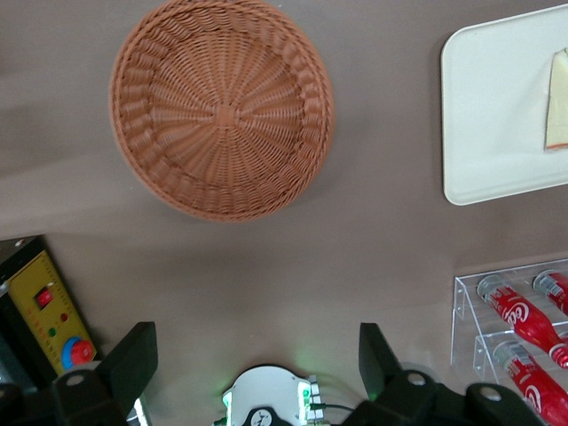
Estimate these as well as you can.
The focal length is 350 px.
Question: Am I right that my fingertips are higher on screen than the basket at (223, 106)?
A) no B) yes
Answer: A

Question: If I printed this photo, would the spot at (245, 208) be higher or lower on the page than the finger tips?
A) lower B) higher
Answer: B

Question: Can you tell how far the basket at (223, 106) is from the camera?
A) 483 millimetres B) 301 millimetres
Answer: A

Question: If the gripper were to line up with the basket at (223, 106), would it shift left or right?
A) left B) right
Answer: A

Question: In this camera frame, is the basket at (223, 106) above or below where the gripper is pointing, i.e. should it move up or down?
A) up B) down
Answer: A

